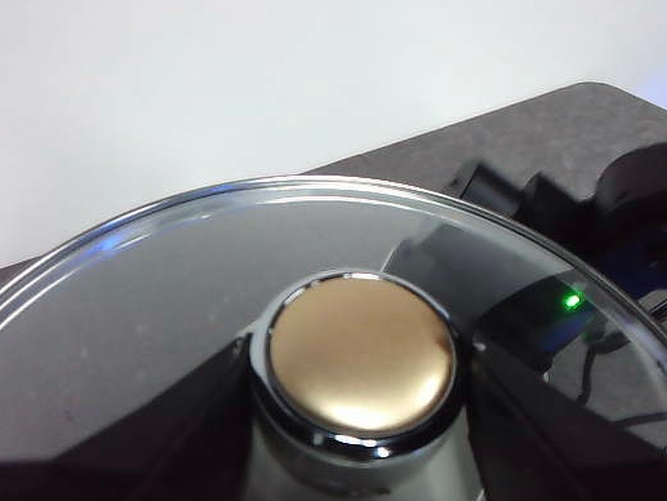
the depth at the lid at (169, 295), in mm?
Approximately 197 millimeters.
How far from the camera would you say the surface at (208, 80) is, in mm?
I'd say 790 millimeters.
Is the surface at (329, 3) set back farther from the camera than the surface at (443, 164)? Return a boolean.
False
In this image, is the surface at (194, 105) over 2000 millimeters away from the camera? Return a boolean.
False
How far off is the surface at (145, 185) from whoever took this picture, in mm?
832 millimeters from the camera.
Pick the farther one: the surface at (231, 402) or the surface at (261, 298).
I think the surface at (261, 298).
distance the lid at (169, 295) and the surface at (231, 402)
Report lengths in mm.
Around 99 millimeters, point to point.
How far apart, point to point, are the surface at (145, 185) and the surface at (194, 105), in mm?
Close to 133 millimeters.
